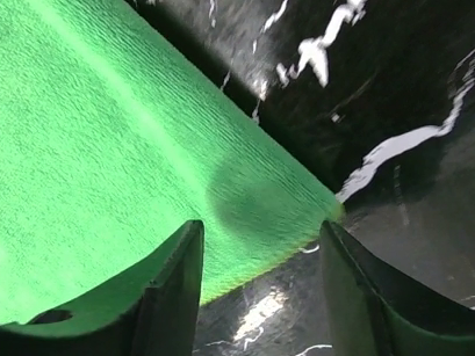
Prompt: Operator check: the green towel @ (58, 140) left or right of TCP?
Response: left

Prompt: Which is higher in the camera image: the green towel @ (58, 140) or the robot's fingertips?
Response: the green towel @ (58, 140)

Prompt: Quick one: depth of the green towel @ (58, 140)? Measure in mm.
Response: roughly 163 millimetres

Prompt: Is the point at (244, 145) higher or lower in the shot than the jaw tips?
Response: higher

